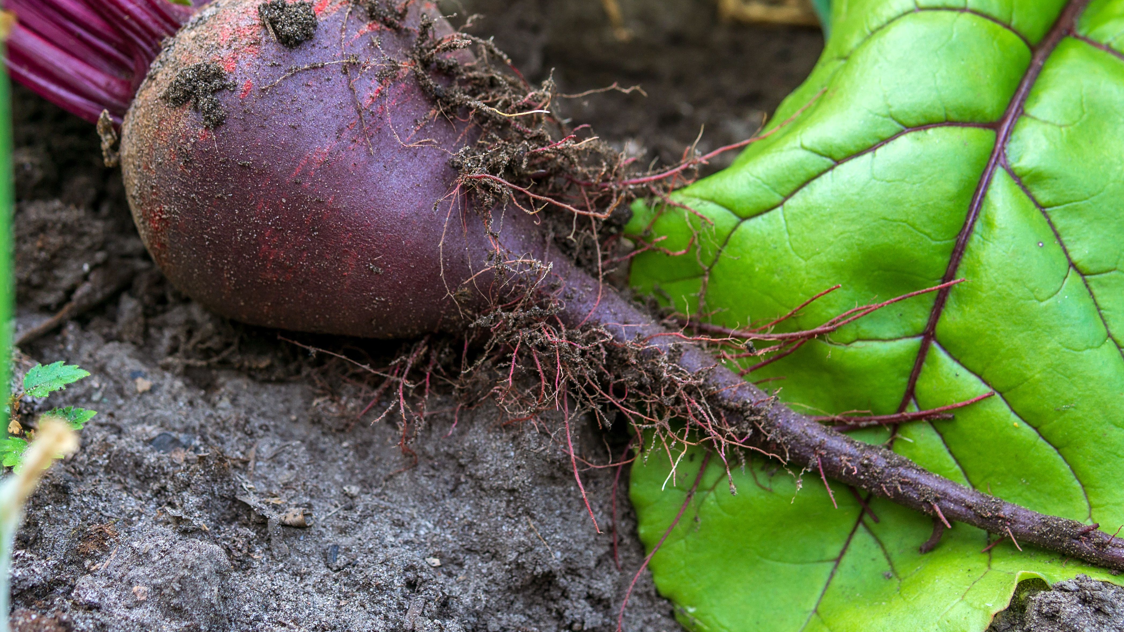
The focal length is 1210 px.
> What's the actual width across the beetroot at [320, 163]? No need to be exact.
About 3 inches, judging by the image.
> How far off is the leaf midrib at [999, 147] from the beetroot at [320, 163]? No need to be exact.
Roughly 5 inches in a straight line.
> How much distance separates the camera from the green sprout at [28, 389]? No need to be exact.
Its depth is about 8 inches.
